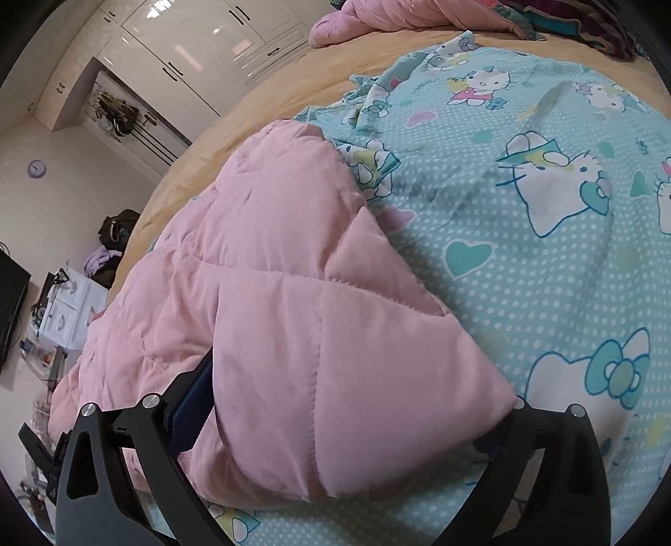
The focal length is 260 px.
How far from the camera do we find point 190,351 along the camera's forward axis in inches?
4.52

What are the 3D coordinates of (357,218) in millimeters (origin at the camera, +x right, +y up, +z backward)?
(9, 21, -93)

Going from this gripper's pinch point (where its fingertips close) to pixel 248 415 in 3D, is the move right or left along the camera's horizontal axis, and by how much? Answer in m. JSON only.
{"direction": "left", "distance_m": 0.029}

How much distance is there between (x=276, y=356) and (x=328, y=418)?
0.025 metres

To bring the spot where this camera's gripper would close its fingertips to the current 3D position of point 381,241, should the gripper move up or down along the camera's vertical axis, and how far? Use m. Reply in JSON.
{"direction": "up", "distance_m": 0.048}

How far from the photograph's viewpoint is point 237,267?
0.107 meters

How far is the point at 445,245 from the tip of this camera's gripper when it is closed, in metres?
0.090

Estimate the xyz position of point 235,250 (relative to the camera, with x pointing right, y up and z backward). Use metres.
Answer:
(-0.045, 0.012, -0.112)

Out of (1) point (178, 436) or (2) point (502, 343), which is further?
(2) point (502, 343)

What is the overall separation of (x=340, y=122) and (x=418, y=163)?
0.186 m

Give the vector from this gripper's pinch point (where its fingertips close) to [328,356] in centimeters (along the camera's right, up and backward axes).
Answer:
(-0.2, 1.5, 6.1)

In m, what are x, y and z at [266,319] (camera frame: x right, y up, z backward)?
(-0.022, -0.014, -0.081)

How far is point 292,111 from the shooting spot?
1.510 ft

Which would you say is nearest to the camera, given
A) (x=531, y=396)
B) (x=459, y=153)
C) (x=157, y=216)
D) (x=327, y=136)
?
(x=531, y=396)

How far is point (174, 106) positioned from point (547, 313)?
2800 mm

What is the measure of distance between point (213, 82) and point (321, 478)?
106.08 inches

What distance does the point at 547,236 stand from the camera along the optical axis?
105mm

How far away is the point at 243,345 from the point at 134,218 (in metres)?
2.484

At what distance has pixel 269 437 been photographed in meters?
0.068

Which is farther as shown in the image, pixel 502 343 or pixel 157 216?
pixel 157 216

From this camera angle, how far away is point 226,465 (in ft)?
0.260

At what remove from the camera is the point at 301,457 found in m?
0.063

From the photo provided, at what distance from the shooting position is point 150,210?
3.151 feet

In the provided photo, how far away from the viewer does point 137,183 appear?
235.1 cm

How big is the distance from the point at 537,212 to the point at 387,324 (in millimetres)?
121

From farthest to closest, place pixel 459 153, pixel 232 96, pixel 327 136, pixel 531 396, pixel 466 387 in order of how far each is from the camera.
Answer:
1. pixel 232 96
2. pixel 327 136
3. pixel 459 153
4. pixel 531 396
5. pixel 466 387

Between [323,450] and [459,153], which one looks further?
[459,153]
